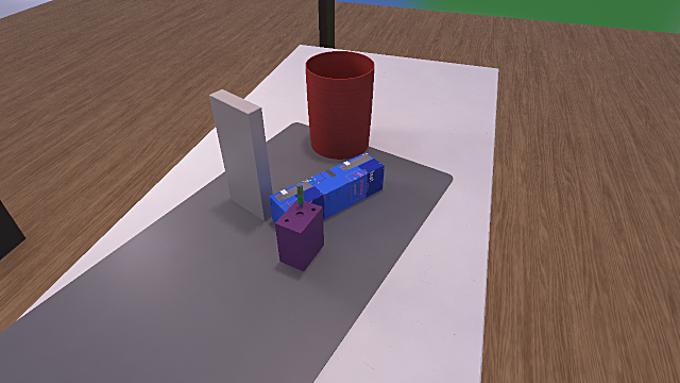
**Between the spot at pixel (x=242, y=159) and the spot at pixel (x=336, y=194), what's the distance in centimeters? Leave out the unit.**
16

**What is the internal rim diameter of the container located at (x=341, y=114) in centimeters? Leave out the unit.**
12

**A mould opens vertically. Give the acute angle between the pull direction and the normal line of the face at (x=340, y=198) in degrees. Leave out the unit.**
90

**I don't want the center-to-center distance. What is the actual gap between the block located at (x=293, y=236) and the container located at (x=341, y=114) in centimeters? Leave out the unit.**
22

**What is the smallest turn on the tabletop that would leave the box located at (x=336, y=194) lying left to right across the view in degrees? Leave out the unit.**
38

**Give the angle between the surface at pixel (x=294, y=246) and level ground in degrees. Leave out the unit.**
90

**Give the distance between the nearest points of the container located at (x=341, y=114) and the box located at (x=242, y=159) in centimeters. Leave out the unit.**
18

